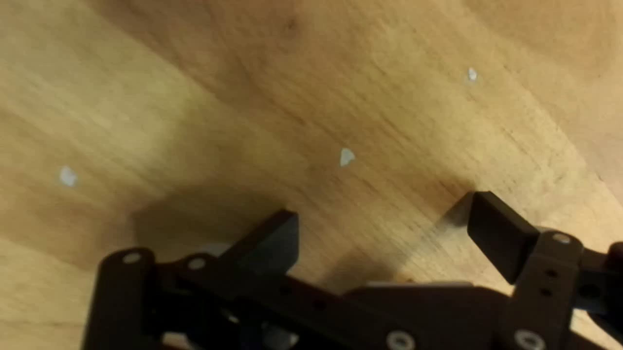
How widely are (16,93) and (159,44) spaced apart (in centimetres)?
4.1

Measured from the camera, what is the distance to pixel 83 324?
0.429ft

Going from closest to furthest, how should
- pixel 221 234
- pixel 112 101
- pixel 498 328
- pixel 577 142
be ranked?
pixel 498 328 → pixel 112 101 → pixel 221 234 → pixel 577 142

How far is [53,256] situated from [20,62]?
6.2 cm

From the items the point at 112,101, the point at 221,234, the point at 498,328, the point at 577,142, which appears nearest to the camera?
the point at 498,328

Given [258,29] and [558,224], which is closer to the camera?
[258,29]

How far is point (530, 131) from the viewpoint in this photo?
0.153 metres

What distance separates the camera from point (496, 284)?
179mm

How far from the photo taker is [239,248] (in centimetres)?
11.1

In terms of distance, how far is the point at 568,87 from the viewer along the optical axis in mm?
150

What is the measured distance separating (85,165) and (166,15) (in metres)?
0.053

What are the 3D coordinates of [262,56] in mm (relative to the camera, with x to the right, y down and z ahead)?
(-16, -39, 114)

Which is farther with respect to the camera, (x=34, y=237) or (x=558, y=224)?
(x=558, y=224)

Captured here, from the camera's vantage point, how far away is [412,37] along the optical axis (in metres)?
0.125

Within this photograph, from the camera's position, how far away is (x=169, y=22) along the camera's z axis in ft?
0.344

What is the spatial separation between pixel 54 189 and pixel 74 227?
0.014 m

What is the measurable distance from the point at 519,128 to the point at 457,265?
67 millimetres

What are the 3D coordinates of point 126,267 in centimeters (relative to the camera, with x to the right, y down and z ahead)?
(-5.2, 2.5, 9.9)

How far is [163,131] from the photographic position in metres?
0.115

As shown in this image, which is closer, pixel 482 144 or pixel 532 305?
pixel 532 305

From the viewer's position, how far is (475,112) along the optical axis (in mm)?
142

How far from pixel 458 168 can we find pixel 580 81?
6.3 cm

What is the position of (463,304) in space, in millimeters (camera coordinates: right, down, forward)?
(38, 32, 89)
